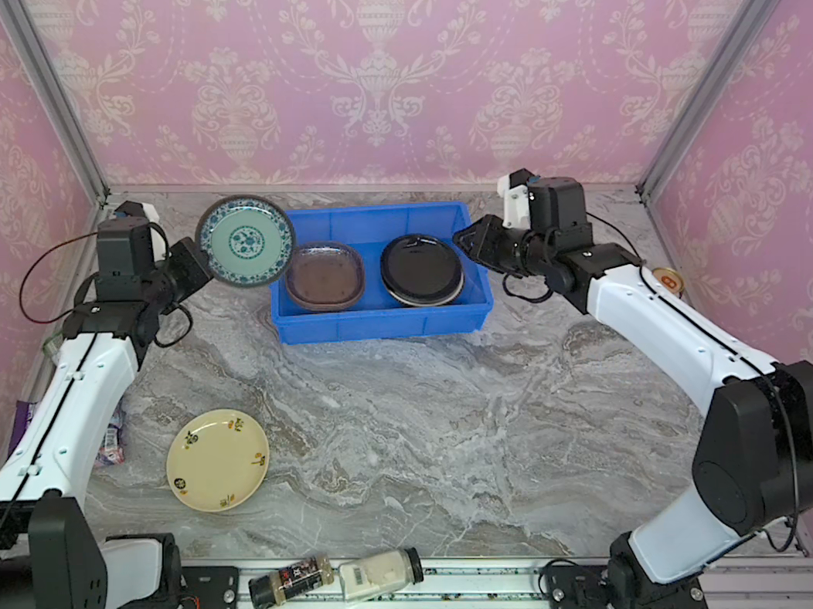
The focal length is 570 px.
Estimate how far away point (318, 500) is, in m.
0.84
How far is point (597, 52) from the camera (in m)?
1.01
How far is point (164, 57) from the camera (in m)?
1.03
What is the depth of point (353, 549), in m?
0.80
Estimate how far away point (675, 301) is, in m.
0.57
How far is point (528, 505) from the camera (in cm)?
82.9
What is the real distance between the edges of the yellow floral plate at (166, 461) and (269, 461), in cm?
15.4
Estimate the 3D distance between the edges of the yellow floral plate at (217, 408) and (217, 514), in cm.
15.3
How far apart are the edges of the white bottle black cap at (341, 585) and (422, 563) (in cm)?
10.8
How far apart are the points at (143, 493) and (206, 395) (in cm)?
16.8
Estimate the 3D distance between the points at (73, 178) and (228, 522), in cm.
76.1
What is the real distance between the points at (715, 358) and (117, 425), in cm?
79.9
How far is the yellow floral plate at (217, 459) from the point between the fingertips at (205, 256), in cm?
30.9
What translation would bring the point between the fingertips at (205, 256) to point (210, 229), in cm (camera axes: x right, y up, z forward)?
0.2, 4.1, 2.1
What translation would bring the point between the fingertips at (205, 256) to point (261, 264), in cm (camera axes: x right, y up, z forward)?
8.0, -1.2, 1.5
